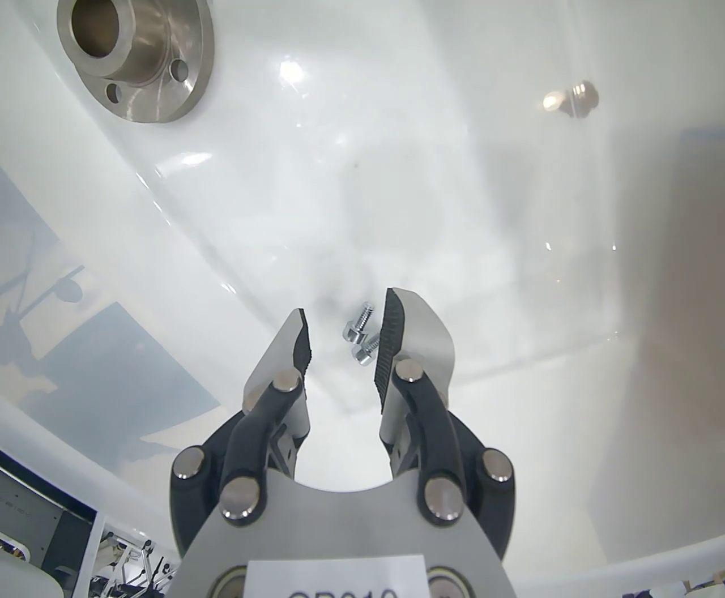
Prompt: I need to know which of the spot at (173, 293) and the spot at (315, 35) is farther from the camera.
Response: Between the spot at (173, 293) and the spot at (315, 35), the object deeper in the scene is the spot at (173, 293).

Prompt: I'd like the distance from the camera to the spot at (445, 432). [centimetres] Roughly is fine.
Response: The camera sees the spot at (445, 432) at a depth of 7 cm.

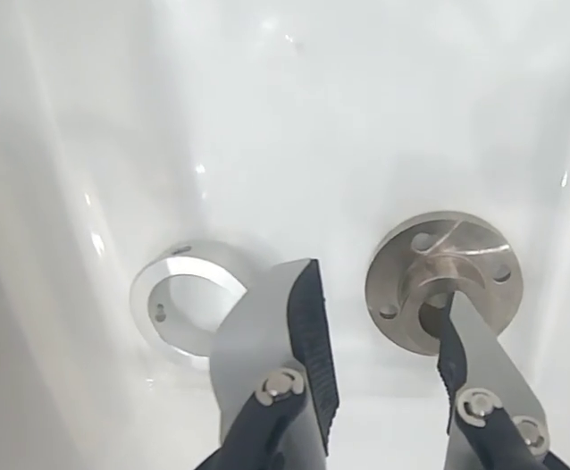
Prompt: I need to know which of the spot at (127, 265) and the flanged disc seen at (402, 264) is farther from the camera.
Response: Between the spot at (127, 265) and the flanged disc seen at (402, 264), the object deeper in the scene is the spot at (127, 265).

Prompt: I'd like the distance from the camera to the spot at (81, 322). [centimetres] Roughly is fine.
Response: The camera sees the spot at (81, 322) at a depth of 18 cm.

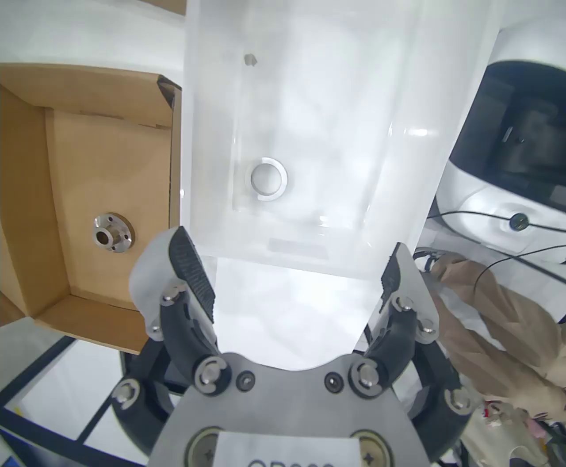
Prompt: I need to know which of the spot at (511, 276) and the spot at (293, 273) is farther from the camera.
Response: Between the spot at (511, 276) and the spot at (293, 273), the object deeper in the scene is the spot at (511, 276).

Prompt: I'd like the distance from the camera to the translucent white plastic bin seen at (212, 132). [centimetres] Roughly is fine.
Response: The camera sees the translucent white plastic bin seen at (212, 132) at a depth of 23 cm.

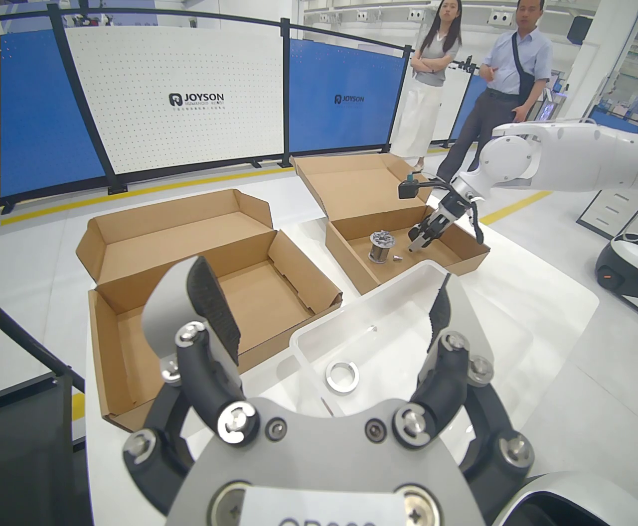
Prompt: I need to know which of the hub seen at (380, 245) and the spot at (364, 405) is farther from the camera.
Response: Between the hub seen at (380, 245) and the spot at (364, 405), the object deeper in the scene is the hub seen at (380, 245).

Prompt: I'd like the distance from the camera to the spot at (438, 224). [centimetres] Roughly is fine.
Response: The camera sees the spot at (438, 224) at a depth of 49 cm.

